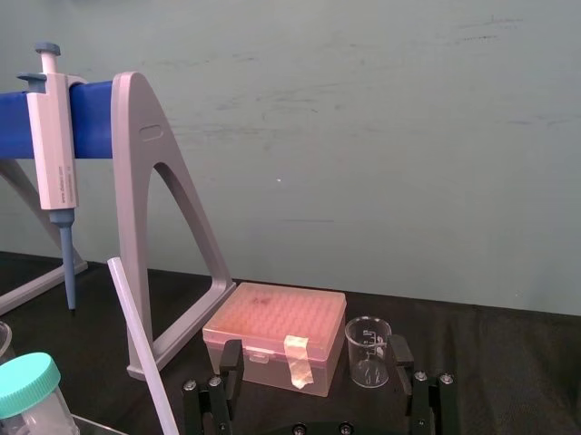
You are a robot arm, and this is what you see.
Query: Estimate the camera's range to the surface at (560, 163). (in cm) Round it. Answer in JSON.
Result: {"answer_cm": 56}
Query: Check whether the distance from the camera to the surface at (554, 404) exceeds 13 cm. Answer in JSON.
Result: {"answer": true}
Query: closer one? the surface at (92, 161) / the surface at (445, 412)
Answer in JSON.
Result: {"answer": "surface at (445, 412)"}
Query: What is the Euclidean distance between the surface at (92, 161) and the surface at (212, 82) (cm)? Round it. Answer in JSON.
Result: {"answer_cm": 39}
